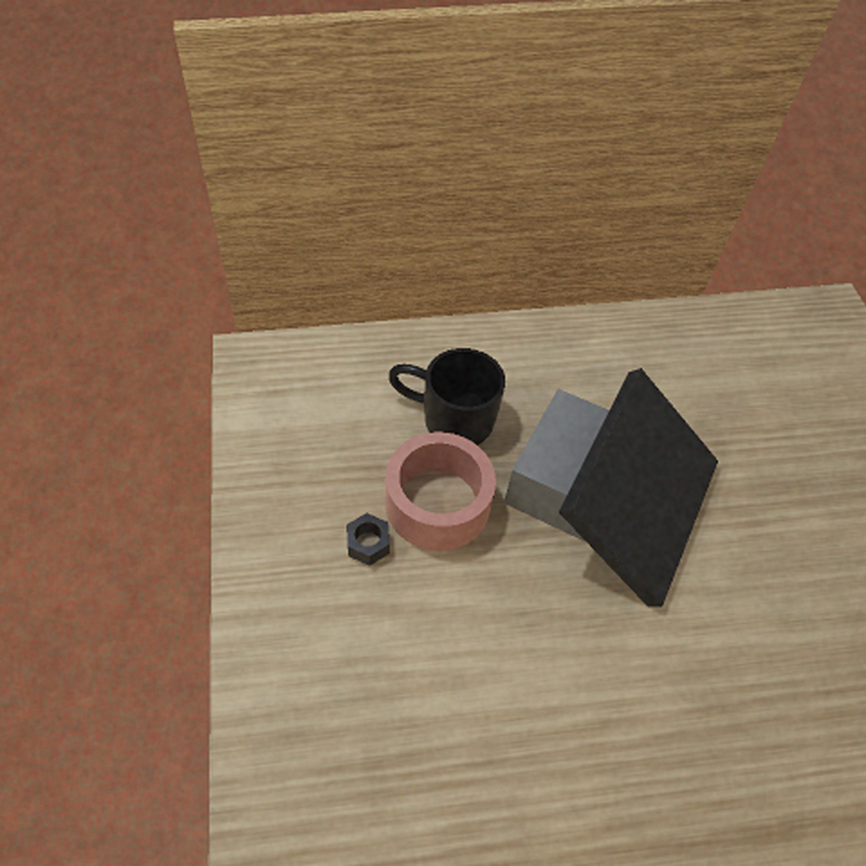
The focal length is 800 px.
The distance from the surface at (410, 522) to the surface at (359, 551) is 5.3 centimetres.
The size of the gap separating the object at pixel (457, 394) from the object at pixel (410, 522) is 1.5 centimetres.
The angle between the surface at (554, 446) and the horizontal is 0°.
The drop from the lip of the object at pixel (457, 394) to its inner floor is 6.0 centimetres.
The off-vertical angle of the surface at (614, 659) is 90°.
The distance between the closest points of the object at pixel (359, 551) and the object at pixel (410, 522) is 0.7 centimetres.
